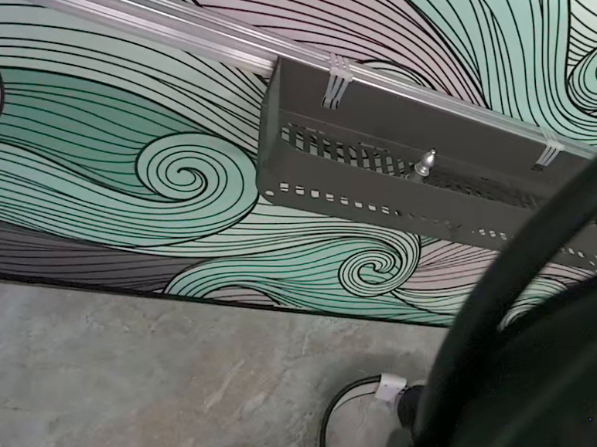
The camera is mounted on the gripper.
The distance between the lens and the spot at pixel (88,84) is 573 millimeters.
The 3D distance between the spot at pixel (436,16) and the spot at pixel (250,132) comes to 245 millimeters.
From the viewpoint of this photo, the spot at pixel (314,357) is 776 millimeters away.
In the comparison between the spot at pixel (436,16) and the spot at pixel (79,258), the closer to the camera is the spot at pixel (436,16).
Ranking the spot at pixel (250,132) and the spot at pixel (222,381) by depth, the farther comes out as the spot at pixel (222,381).
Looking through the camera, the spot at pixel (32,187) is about 667 millimeters away.
